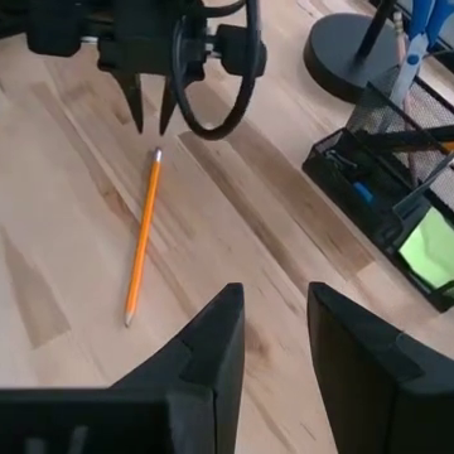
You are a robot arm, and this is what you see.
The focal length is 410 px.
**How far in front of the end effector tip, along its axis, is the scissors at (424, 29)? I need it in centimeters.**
around 34.0 cm

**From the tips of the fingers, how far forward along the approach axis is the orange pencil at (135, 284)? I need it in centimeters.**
around 21.8 cm

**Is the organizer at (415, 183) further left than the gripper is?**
no

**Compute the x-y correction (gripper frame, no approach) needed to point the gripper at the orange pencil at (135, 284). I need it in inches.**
left: 4.0 in; down: 4.5 in

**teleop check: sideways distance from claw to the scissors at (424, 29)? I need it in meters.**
right: 0.164 m

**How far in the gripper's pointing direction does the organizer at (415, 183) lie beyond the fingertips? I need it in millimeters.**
around 307 mm

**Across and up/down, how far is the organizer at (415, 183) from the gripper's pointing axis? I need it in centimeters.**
right: 16.3 cm; down: 4.8 cm

